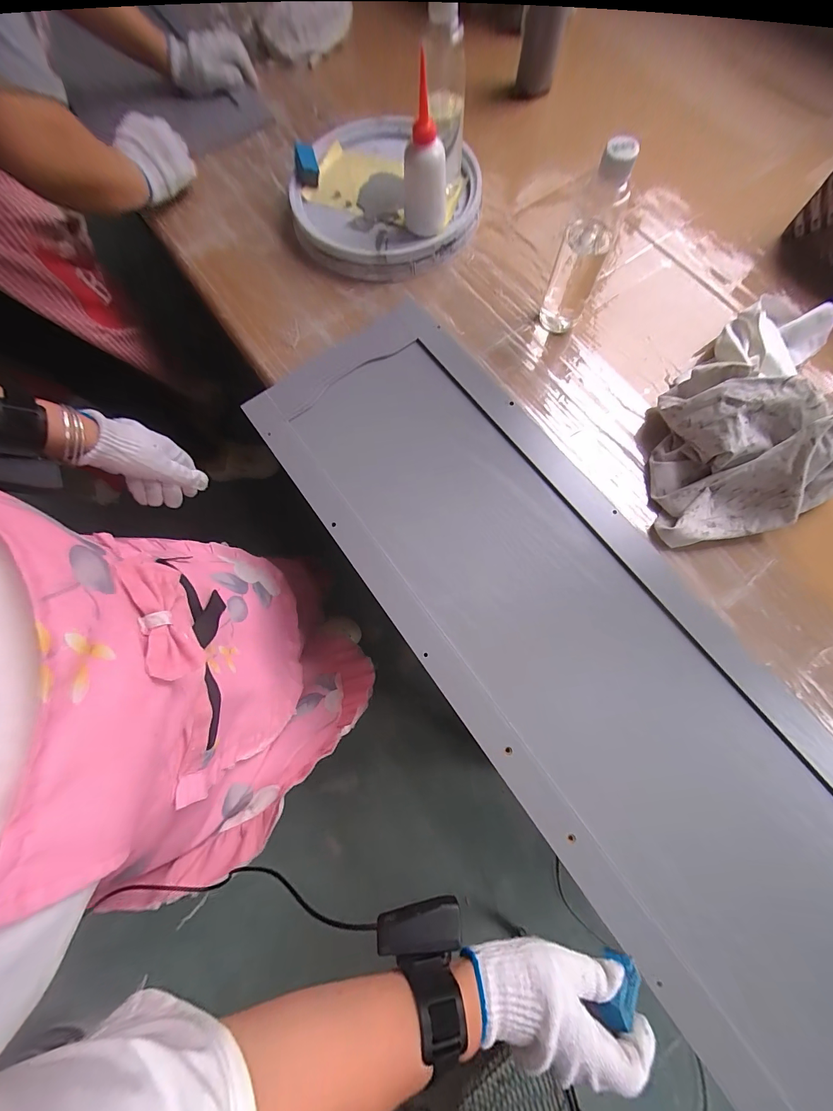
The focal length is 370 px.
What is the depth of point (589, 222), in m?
0.417
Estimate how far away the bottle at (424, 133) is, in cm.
47.6
